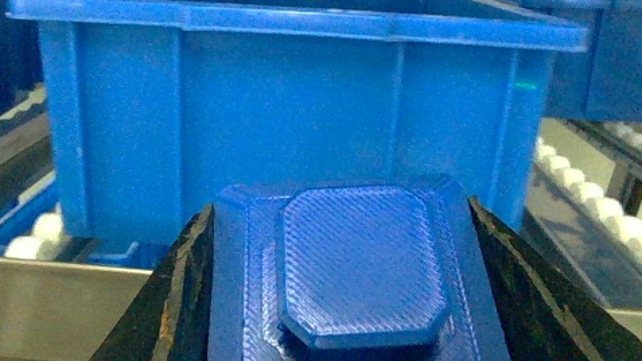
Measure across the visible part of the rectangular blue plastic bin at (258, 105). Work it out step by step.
Actual size ~ 30.5 cm
Edges: (49, 115), (545, 92)
Size in pixels = sqrt((545 - 49)**2 + (115 - 92)**2) = 497 px
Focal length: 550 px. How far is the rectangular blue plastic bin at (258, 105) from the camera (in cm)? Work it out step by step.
Depth = focal length * actual size / size in pixels = 550 * 30.5 / 497 = 33.8 cm
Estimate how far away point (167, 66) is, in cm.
32.7
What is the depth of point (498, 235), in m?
0.08
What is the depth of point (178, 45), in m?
0.32
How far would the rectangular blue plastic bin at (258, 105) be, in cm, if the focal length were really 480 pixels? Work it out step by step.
Depth = focal length * actual size / size in pixels = 480 * 30.5 / 497 = 29.5 cm
